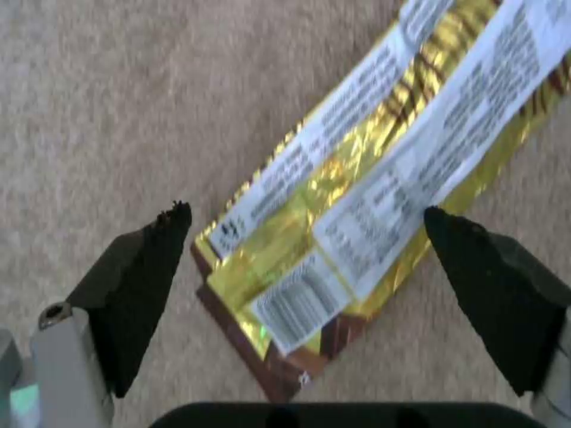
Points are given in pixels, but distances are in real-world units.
dist the spot at pixel column 420, row 25 to the spot at pixel column 358, row 34 - 3.0 centimetres.
gold foil wrapper (x, y) - column 356, row 195
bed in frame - No.
